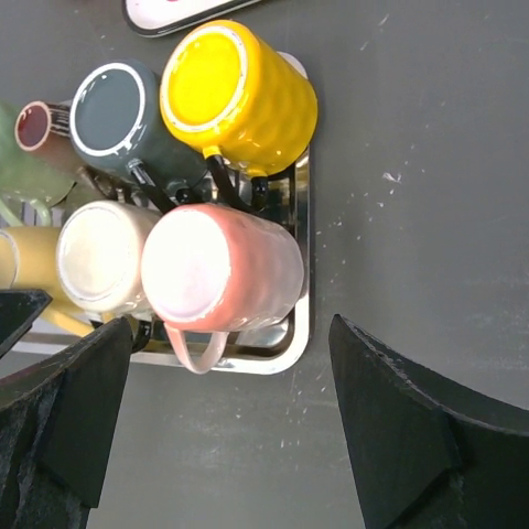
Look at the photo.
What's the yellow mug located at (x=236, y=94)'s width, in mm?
82
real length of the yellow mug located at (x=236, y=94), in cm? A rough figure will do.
12
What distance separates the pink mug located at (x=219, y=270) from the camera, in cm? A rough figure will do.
26
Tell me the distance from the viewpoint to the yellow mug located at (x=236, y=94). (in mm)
264
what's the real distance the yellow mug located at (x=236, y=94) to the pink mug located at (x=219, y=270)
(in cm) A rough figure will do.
11
